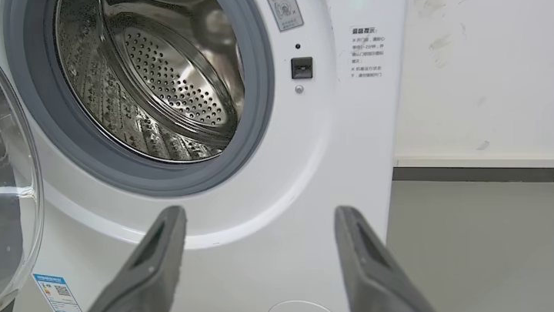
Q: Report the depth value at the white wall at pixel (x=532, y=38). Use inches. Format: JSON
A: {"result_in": 34.9}
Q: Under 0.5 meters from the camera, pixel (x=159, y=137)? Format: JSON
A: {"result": false}
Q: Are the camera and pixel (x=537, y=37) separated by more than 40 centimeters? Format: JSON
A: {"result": true}
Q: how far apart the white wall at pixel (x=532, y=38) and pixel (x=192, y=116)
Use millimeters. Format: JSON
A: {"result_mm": 771}
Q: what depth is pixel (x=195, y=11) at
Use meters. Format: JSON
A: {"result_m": 0.796}
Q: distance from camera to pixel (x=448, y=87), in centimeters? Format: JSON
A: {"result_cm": 96.4}
